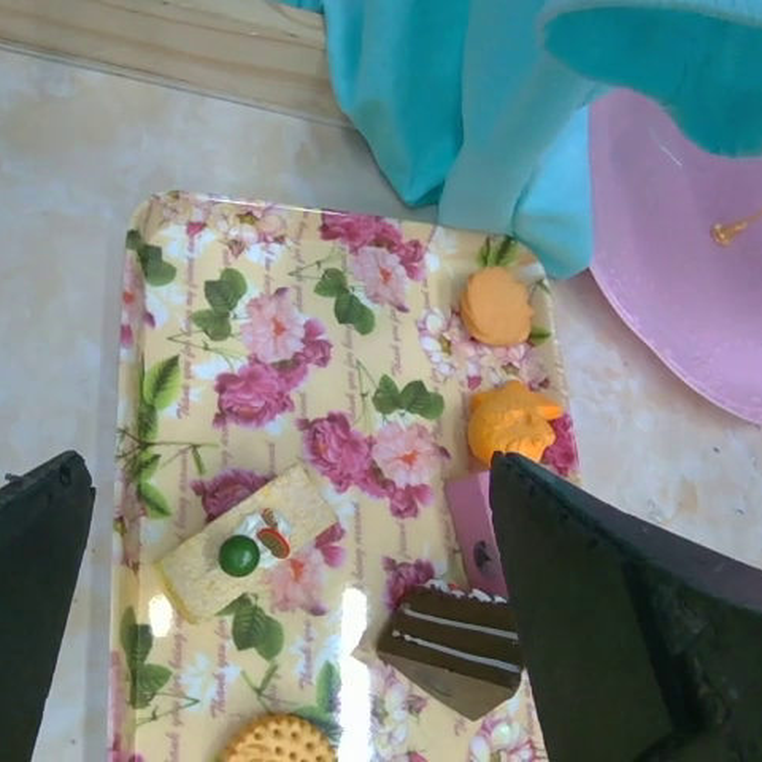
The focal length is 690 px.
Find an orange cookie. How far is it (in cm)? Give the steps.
Location: (494, 300)
Edges: (496, 267), (496, 345)
Size in pixels = 345 - 267 = 78 px
Physical size: about 4.0 cm
Distance from the camera = focal length * physical size / size in pixels = 690 * 4.0 / 78 = 35.4 cm
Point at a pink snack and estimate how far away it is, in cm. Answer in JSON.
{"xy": [467, 491], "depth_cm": 29.9}
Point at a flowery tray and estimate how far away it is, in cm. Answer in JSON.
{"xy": [304, 357], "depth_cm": 31.3}
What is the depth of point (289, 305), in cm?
32.0
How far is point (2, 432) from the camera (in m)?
0.269
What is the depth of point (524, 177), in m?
0.258
